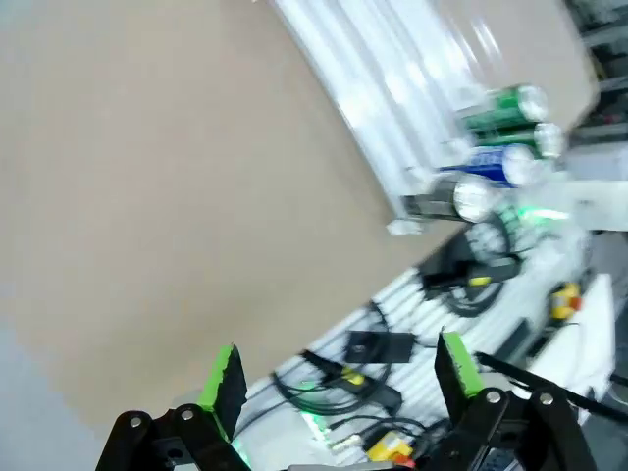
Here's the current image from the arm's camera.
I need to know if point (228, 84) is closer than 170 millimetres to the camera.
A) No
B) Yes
A) No

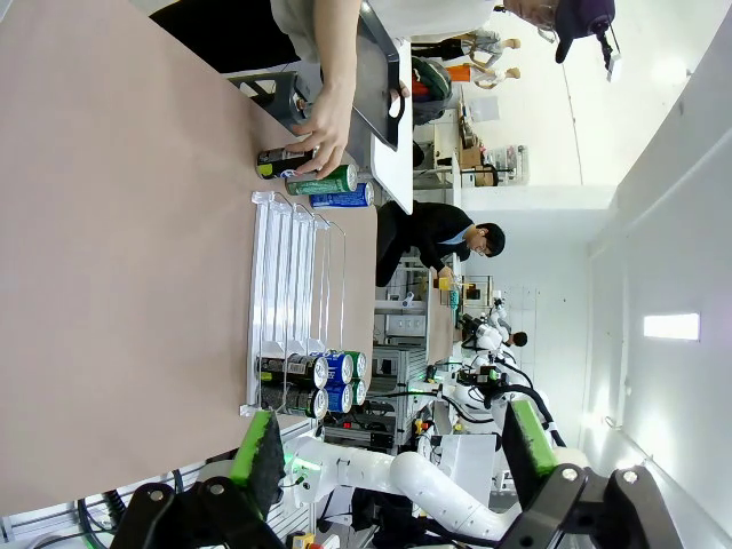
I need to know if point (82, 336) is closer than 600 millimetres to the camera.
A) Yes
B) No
A) Yes

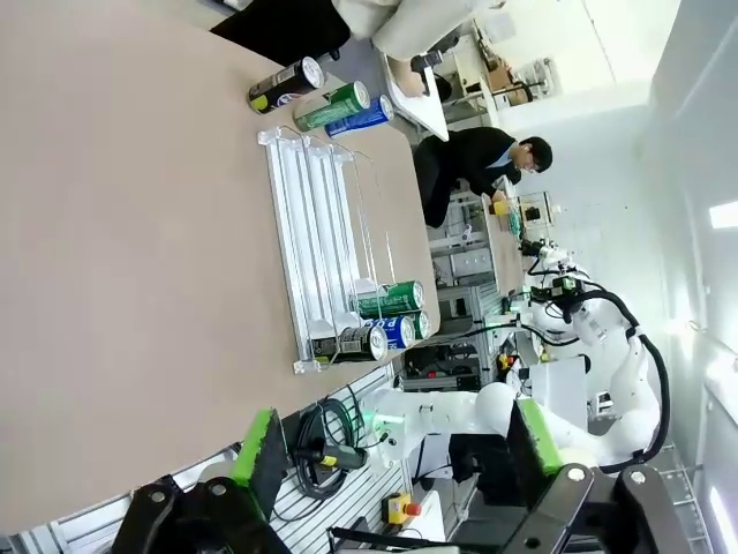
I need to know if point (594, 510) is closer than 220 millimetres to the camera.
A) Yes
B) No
A) Yes

